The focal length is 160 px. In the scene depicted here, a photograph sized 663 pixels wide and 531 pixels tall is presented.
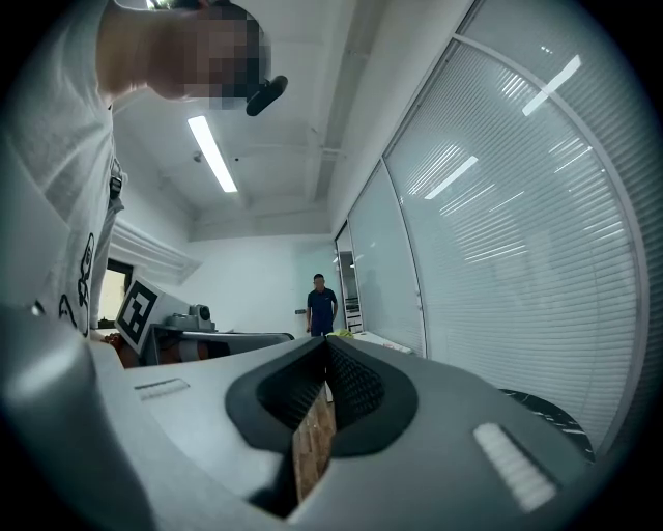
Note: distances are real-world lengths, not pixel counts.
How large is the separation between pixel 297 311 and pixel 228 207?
278.7 centimetres

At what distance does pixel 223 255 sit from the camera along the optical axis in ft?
9.41

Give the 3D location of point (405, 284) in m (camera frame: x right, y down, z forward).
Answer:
(0.588, 0.183, 1.146)

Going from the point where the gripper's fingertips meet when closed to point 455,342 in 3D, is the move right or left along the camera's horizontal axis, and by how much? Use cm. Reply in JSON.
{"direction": "right", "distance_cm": 72.0}

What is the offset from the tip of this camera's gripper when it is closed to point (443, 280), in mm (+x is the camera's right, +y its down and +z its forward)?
(677, 61, 696)

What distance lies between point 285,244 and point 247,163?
1.72 metres

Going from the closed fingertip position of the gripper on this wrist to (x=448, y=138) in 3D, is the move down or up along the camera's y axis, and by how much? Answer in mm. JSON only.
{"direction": "up", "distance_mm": 758}

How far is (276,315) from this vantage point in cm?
279.4

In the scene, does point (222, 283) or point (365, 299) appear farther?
point (222, 283)

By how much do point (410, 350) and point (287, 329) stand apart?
7.645 feet

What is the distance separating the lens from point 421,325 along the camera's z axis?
0.95 meters

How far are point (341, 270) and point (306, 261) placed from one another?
732mm

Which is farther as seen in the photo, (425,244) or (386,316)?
(386,316)

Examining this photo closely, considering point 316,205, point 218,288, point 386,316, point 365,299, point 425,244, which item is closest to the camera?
point 425,244

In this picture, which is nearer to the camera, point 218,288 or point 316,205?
point 218,288

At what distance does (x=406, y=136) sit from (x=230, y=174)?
2191 millimetres

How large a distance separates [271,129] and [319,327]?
3343mm

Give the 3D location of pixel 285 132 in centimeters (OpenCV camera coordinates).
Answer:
(-69.7, -200.1, 197.0)

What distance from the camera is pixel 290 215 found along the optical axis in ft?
10.97

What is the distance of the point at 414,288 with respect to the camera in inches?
41.08

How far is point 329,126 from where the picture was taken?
198.3 cm

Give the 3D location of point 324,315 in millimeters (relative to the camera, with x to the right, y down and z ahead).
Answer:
(-101, 976, 2710)

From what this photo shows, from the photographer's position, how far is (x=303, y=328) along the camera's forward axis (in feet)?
9.26

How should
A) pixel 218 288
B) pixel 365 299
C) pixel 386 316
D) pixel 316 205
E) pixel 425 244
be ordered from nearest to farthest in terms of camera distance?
pixel 425 244 → pixel 386 316 → pixel 365 299 → pixel 218 288 → pixel 316 205

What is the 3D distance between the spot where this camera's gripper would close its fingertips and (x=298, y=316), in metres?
3.00

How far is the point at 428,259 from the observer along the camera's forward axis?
3.021 feet

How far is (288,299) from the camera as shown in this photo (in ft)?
9.54
